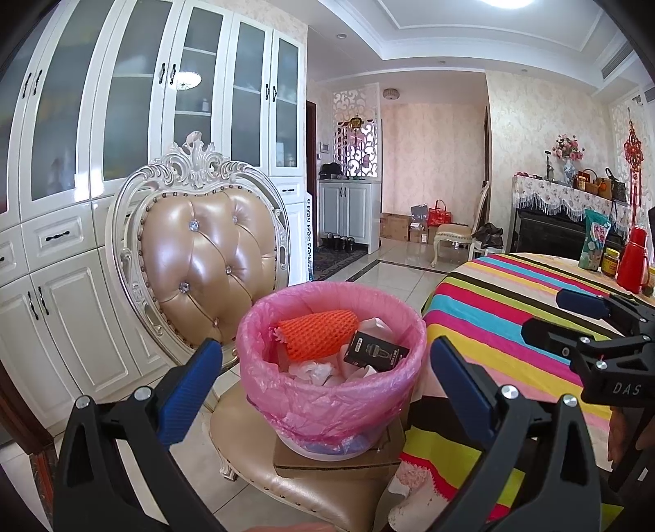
If you measured from the camera, how much farther would the tufted chair @ column 204, row 254 be than the small black box @ column 377, row 350 (mm)?
178
From the camera, how far is the spot at column 190, row 448 (mm)?
687
Out of the trash bin @ column 331, row 368 and the spot at column 402, row 103, which one is the farther away?
spot at column 402, row 103
Report the depth value at the spot at column 210, row 250. (in mm)
517
For the spot at column 425, row 242 and the spot at column 325, row 260, whose distance to the camera is larger?
spot at column 425, row 242
If you stretched a string from the tufted chair @ column 204, row 254 straight to the small black box @ column 377, row 350, how long would it be (mm)?
403
quick q: the spot at column 193, row 317 under 210 mm from the cam? Return a boolean.
False
